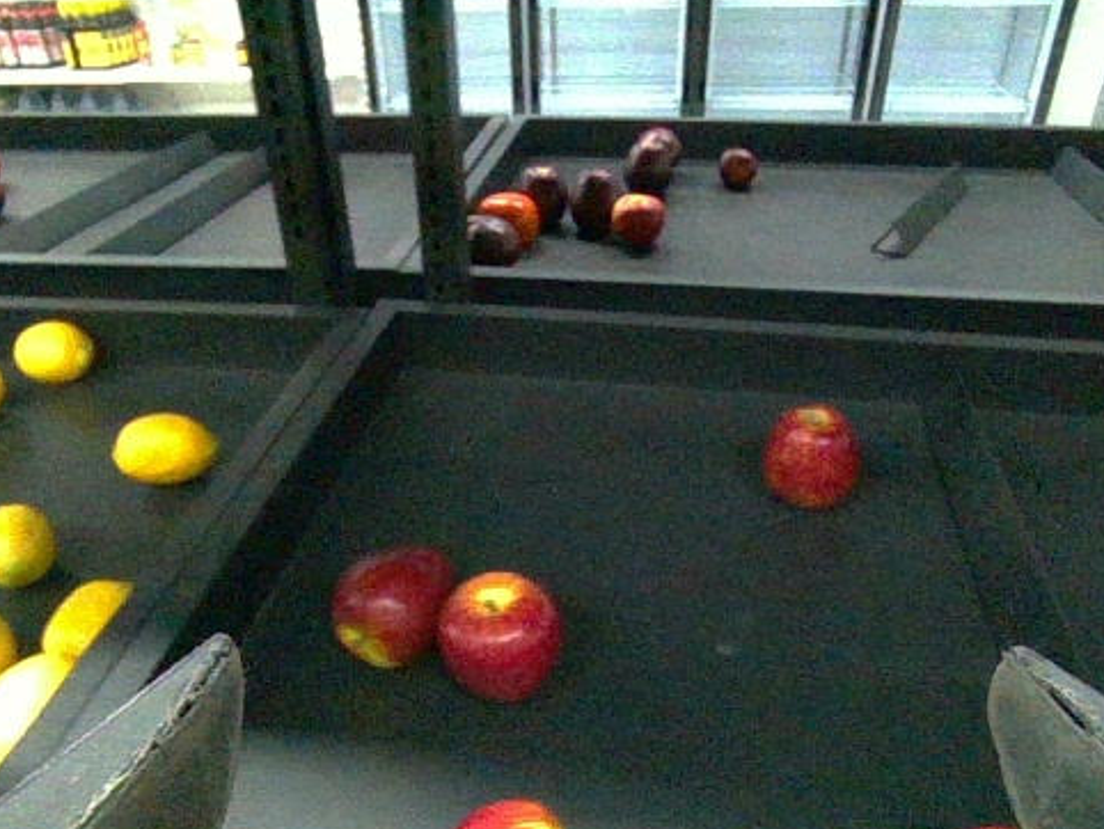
- the small yellow fruit at (161, 447) depth value: 81.6 centimeters
- the small yellow fruit at (161, 447) aperture needed: 8.7 centimeters
